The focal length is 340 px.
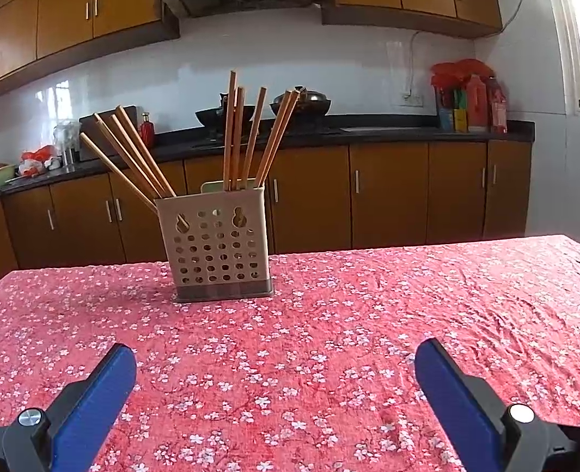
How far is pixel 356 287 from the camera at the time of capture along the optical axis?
44.0cm

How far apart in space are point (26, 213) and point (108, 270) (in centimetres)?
142.5

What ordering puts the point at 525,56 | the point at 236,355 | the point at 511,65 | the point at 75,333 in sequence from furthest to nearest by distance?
the point at 511,65
the point at 525,56
the point at 75,333
the point at 236,355

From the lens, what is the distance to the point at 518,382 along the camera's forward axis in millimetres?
233

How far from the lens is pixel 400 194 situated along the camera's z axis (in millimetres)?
1589

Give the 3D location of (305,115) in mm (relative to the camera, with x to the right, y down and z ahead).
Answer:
(84, -617, 1648)

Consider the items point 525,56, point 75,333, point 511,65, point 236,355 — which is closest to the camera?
point 236,355

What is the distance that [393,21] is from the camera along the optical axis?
1693 mm

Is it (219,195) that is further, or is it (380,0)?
(380,0)

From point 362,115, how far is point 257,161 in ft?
2.942

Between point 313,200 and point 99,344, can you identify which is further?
point 313,200

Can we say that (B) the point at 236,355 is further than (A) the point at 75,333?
No

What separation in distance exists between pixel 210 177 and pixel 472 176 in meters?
1.335

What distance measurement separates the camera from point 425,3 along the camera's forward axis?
145.9cm

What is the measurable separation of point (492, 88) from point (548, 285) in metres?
1.754

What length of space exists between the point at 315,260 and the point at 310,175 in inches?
40.84

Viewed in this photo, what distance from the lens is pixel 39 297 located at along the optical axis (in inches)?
17.30

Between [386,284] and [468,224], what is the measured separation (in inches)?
59.26

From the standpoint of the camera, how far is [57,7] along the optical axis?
1.238 metres

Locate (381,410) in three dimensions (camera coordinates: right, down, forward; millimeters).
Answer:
(75, 139, 238)

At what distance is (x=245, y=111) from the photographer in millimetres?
1637

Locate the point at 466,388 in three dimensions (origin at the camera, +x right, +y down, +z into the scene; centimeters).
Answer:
(4.9, 4.1, 7.6)

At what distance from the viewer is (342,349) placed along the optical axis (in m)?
0.320
